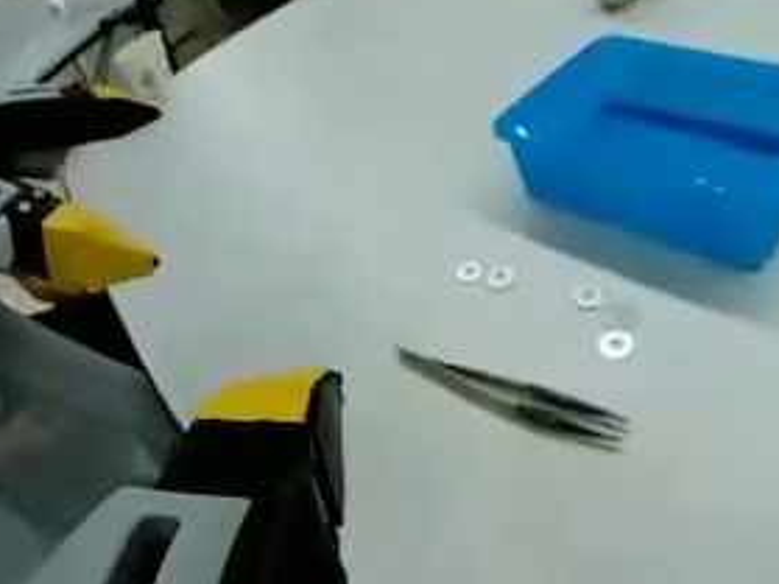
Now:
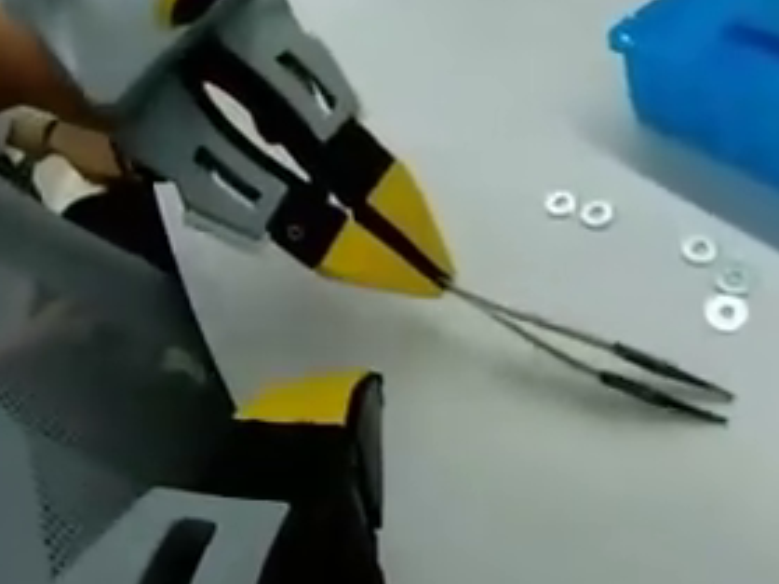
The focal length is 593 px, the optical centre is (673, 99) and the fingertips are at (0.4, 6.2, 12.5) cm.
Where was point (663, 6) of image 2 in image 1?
[541, 95]
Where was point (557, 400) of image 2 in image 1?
[478, 437]
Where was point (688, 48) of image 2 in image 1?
[564, 130]
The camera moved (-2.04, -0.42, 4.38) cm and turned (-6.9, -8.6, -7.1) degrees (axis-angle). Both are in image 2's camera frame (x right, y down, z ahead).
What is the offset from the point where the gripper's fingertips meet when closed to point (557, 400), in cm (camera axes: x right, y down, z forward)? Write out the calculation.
In image 1: (478, 437)
Lens distortion: too large to triangulate
Estimated depth ≈ 19.4 cm
Right of the camera ≈ -4.3 cm
Down from the camera ≈ 11.0 cm
Offset = (right, down, depth) - fingertips = (-4.3, 11.0, 19.4) - (0.4, 6.2, 12.5) = (-4.7, 4.8, 6.9) cm
Would the fingertips close on that exact spot? no
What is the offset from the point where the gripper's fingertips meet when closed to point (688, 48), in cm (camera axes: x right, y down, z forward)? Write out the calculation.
In image 1: (564, 130)
Lens distortion: small
Without the rotation = (564, 130) rotated by (6.9, 8.6, 7.1) degrees = (655, 51)
Shift in x = 655 - 688 = -33 px
Pixels from centre = 655 - 673 = -18 px
Depth = (focal length · move right - pixels from centre · move ahead) / shift = (593 · (-2.04) - (-18) · 4.38) / (-33) = (-1209.72 - (-78.84)) / (-33) = -1130.88 / (-33) = 34.3 cm
Right of the camera = (x - centre x) · depth / focal length = (688 - 673) · 34.3 / 593 = 0.9 cm
Down from the camera = (y - centre y) · depth / focal length = (48 - 99) · 34.3 / 593 = -2.9 cm
Offset = (right, down, depth) - fingertips = (0.9, -2.9, 34.3) - (0.4, 6.2, 12.5) = (0.5, -9.1, 21.8) cm
Would the fingertips close on that exact spot? no
